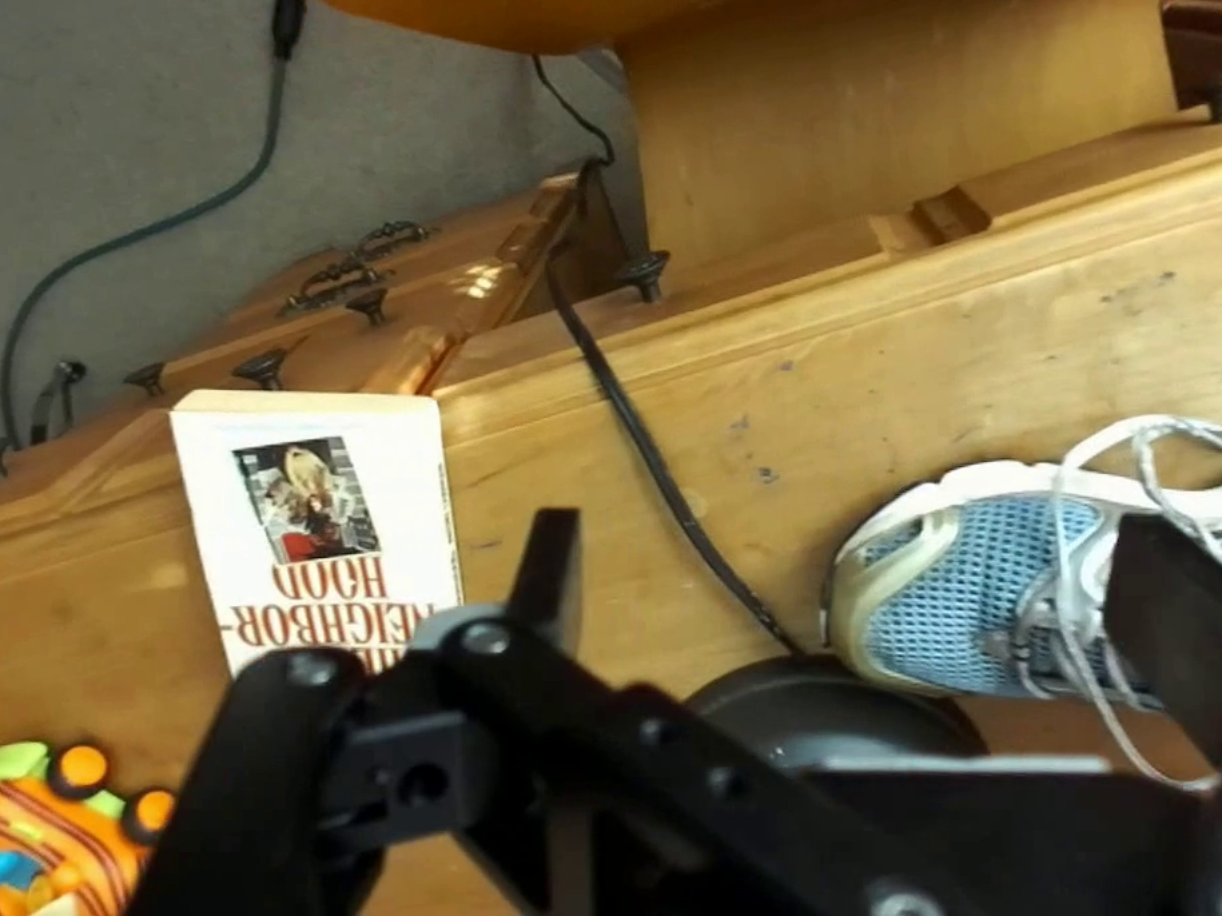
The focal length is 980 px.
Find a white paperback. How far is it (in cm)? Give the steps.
Location: (313, 466)
Edges: (197, 543), (450, 510)
Size in the image = √((450 − 197)² + (543 − 510)²) = 255 px
Real size ≈ 11.2 cm
Distance = focal length × real size / size in the image = 980 × 11.2 / 255 = 43.0 cm
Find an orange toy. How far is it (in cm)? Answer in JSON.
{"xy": [40, 840], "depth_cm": 47.5}
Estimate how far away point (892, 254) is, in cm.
40.7
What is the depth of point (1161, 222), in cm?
36.7
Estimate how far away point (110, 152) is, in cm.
115.1
